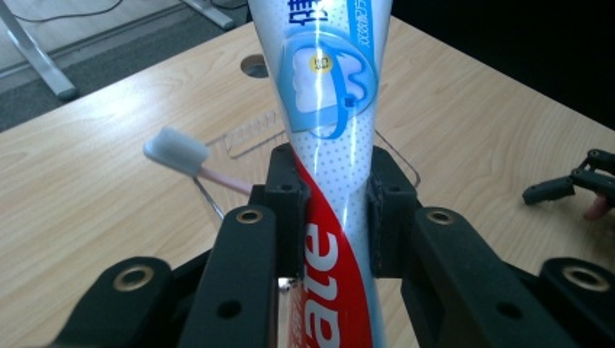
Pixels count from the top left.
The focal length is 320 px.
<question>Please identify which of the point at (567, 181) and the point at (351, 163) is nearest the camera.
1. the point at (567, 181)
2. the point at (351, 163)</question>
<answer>2</answer>
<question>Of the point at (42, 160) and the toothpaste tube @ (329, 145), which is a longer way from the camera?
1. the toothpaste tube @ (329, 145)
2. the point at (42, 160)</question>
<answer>2</answer>
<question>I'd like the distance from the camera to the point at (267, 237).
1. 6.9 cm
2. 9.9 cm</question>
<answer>1</answer>
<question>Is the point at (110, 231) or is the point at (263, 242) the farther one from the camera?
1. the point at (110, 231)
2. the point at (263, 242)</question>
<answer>1</answer>
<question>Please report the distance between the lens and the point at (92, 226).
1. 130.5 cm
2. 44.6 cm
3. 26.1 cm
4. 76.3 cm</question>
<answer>3</answer>
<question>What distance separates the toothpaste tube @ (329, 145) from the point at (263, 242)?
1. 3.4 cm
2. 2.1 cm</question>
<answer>1</answer>
